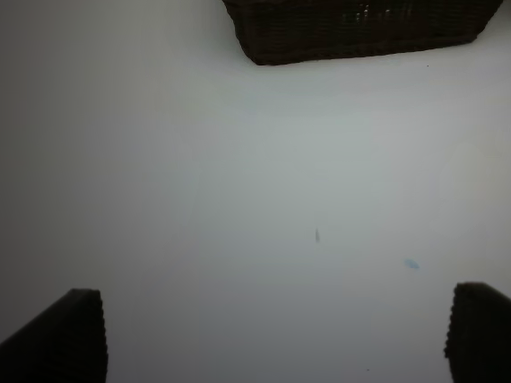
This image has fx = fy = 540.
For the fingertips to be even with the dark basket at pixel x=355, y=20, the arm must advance 16 inches.
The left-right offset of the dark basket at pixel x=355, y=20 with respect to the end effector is 3 inches to the right.
